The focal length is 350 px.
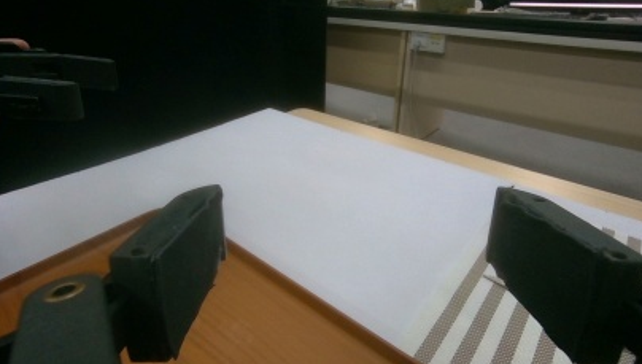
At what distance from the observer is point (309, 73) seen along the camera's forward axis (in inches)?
60.28

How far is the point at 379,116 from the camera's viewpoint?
247.7 centimetres

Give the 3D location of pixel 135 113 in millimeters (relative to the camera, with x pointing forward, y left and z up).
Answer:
(1060, 570, 211)

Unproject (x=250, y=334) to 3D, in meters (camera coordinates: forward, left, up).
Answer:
(0.266, 0.054, -0.118)

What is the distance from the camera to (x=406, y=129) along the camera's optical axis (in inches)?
71.15

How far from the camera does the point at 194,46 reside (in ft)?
3.82

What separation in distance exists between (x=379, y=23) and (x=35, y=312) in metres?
1.67

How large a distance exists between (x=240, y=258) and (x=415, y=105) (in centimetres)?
158.6

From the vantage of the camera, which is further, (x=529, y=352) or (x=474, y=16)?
(x=474, y=16)

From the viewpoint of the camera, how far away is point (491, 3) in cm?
175.5

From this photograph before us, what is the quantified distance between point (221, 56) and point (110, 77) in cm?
106.1

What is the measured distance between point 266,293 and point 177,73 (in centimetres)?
104.7

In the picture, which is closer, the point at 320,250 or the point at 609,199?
the point at 320,250

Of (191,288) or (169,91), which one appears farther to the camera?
(169,91)

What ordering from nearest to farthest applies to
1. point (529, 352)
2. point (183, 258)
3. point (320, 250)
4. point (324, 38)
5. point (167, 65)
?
point (183, 258) < point (529, 352) < point (320, 250) < point (167, 65) < point (324, 38)

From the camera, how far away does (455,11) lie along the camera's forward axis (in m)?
1.44

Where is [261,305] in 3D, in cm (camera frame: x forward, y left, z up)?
(28.9, 5.0, -10.4)

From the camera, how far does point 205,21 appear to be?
1175mm

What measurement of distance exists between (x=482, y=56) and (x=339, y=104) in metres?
1.38

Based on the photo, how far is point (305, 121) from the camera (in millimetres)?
658

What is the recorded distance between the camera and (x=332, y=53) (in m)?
1.90

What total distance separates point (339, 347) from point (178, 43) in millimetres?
1141

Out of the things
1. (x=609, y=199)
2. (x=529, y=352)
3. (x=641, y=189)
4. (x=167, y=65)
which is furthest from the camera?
(x=641, y=189)
